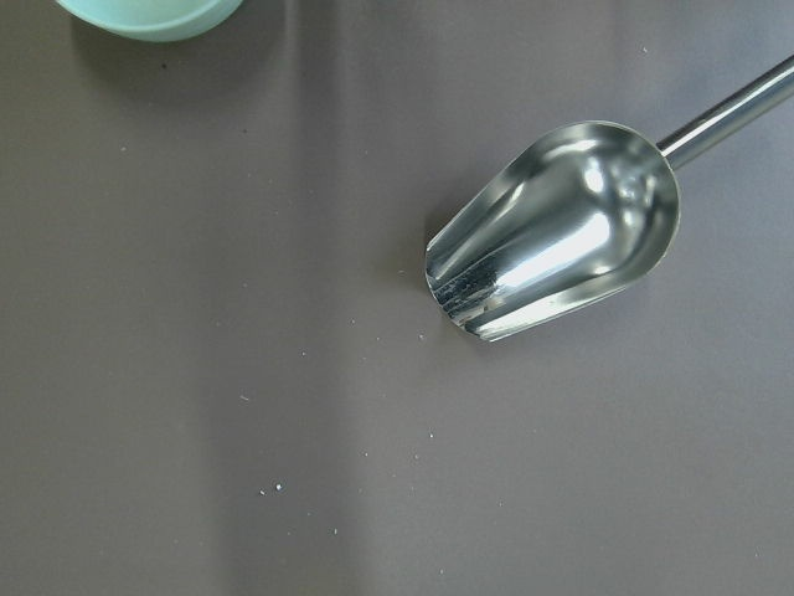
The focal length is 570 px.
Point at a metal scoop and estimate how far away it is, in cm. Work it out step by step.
Pixel: (560, 229)
Edges: (588, 122), (653, 266)
Size in the image = √((653 - 588)² + (266 - 122)²) = 158 px
Actual size ≈ 8.8 cm
Distance = focal length · actual size / size in the image = 570 · 8.8 / 158 = 31.7 cm
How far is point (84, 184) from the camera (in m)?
0.361
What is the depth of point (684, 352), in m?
0.357
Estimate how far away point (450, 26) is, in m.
0.354
